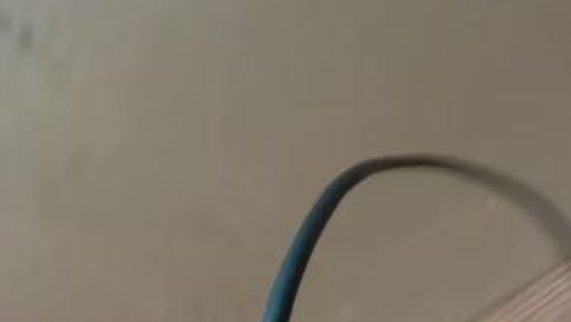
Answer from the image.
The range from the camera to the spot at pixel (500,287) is 0.602 metres.
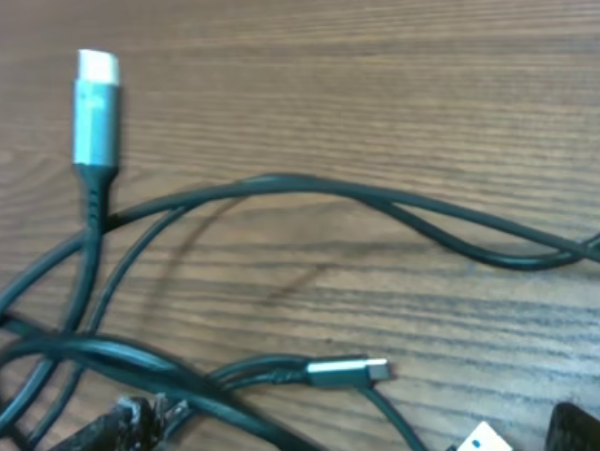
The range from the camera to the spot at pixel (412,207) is 0.200 metres.
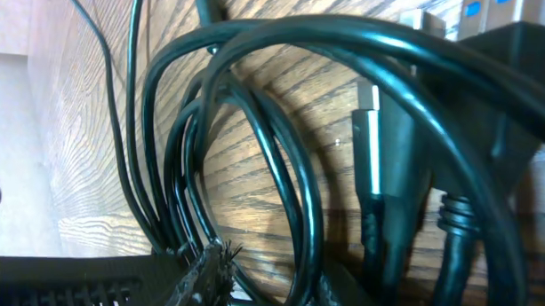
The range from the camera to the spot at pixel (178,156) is 0.135 metres.
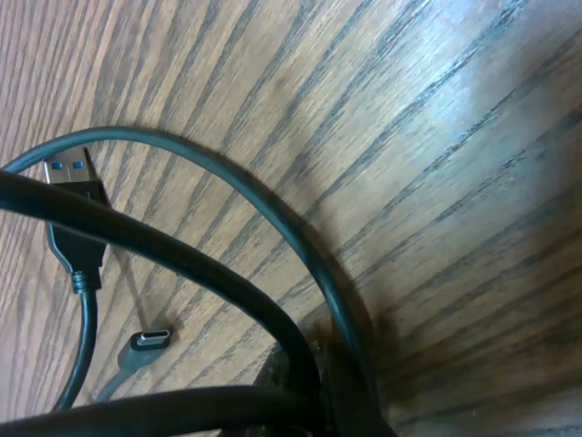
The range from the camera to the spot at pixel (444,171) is 0.068 metres.
